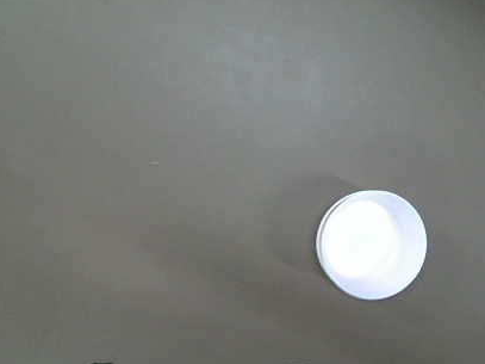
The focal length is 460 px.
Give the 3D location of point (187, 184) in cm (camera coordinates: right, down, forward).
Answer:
(-6.8, 0.4, 57.5)

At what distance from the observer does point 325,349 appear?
1.895 feet

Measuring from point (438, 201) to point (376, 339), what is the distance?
0.186m

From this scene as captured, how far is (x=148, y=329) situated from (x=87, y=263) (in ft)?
0.385

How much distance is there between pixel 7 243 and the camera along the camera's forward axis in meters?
0.600

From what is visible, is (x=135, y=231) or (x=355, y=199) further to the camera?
(x=135, y=231)

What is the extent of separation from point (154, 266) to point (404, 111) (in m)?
0.359

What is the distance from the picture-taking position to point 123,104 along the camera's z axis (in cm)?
57.3

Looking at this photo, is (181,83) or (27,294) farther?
(27,294)

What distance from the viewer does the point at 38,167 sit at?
23.14 inches

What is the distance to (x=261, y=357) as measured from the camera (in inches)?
23.04

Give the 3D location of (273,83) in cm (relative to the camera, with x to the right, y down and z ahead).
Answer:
(3.6, -11.5, 55.7)

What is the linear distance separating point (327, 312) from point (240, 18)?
14.63 inches

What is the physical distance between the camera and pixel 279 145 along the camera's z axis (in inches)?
22.14

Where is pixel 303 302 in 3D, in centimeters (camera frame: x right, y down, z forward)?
(7.6, 15.2, 57.5)

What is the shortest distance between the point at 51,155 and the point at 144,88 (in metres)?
0.148

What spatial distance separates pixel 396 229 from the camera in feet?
1.765

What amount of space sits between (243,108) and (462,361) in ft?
1.353

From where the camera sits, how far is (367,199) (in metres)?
0.541

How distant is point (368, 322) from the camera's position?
0.571 meters

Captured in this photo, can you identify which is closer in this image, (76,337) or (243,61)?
(243,61)
